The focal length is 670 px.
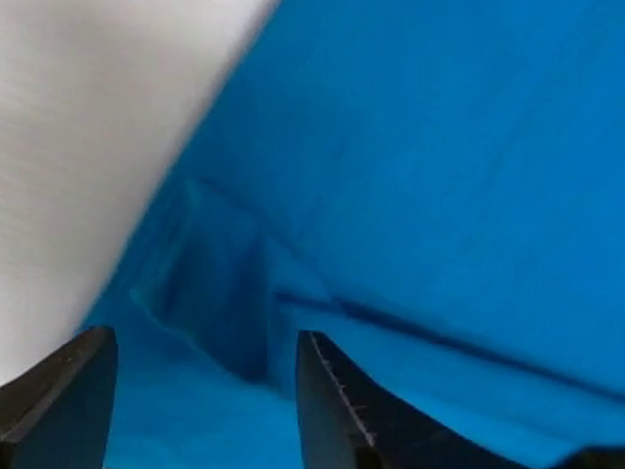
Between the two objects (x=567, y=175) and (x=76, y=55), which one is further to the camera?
(x=567, y=175)

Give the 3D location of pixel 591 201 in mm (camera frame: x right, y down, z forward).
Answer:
(75, -9, 193)

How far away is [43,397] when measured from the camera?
3.75 inches

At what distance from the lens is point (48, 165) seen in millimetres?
163

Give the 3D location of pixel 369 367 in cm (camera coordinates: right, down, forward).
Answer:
(1.7, 4.2, 21.4)

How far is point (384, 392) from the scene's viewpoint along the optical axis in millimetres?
106

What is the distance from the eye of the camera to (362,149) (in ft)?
0.58

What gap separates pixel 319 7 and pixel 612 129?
8.2 cm

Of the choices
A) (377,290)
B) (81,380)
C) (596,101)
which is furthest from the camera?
(377,290)

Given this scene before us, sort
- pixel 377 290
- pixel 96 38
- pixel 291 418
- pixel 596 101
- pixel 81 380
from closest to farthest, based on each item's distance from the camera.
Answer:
pixel 81 380, pixel 96 38, pixel 596 101, pixel 377 290, pixel 291 418

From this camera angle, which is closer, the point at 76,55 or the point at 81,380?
the point at 81,380

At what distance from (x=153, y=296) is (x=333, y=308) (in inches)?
2.08

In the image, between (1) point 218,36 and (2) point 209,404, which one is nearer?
(1) point 218,36

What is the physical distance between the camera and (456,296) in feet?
0.67

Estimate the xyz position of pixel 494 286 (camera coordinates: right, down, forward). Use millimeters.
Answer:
(52, 15, 204)

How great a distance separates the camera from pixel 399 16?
0.16 meters

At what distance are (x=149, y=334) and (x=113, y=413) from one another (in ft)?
0.12

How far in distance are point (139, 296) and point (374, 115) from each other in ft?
0.26

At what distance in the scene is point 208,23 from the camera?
0.15 m

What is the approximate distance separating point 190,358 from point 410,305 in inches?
2.67

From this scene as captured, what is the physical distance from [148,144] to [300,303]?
0.06 metres

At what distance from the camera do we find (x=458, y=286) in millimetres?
202

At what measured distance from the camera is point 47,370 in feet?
0.36
